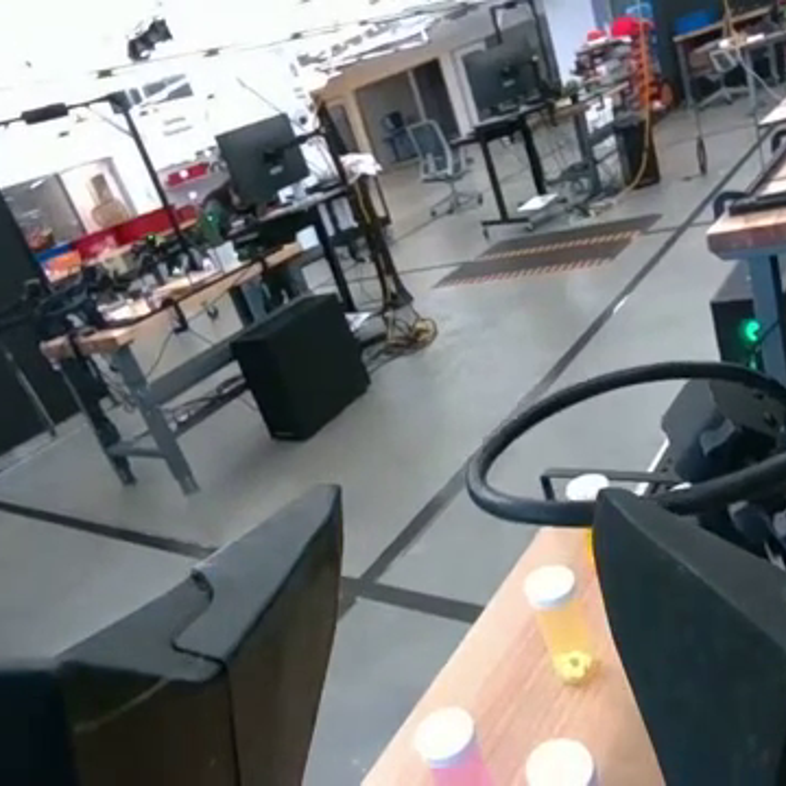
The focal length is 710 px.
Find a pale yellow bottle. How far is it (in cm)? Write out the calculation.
Pixel: (551, 586)
Endpoints: (546, 566), (575, 682)
Span in the image = √((575 − 546)² + (682 − 566)²) = 120 px
True span ≈ 6.8 cm
Distance from the camera = focal length × true span ÷ span in the image = 710 × 6.8 ÷ 120 = 40.2 cm
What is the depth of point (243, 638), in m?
0.06
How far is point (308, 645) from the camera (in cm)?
8.3
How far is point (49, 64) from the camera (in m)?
5.03
